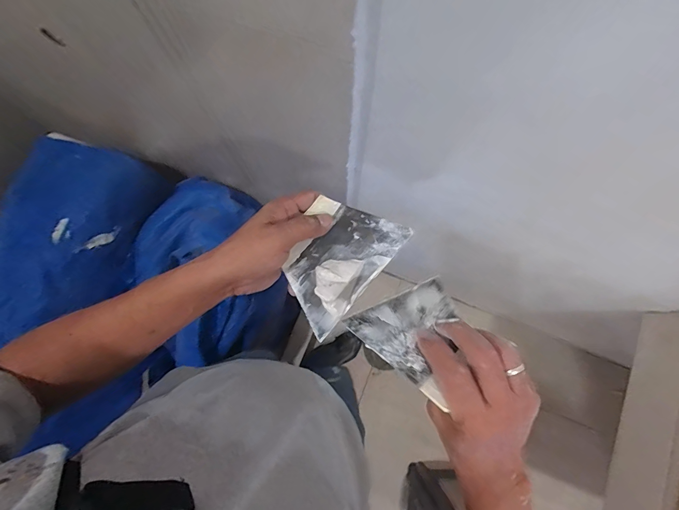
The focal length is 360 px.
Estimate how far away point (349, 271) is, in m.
0.343
